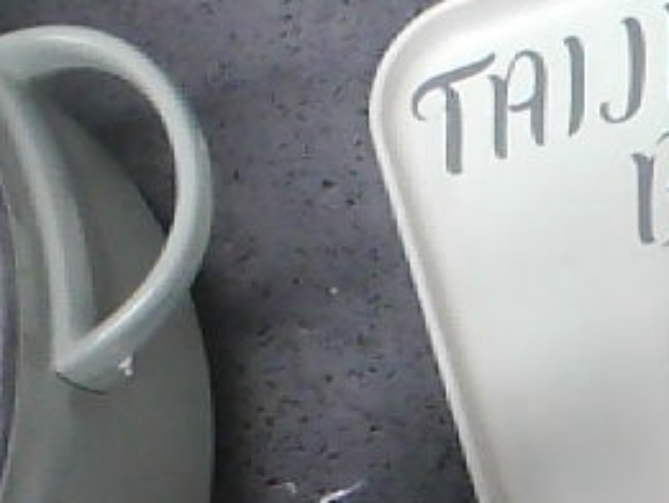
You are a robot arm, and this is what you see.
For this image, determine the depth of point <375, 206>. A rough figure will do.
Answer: Its depth is about 37 centimeters.
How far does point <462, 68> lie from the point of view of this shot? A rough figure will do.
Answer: It's 37 centimeters away.
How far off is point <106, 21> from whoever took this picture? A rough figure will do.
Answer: I'd estimate 41 centimeters.
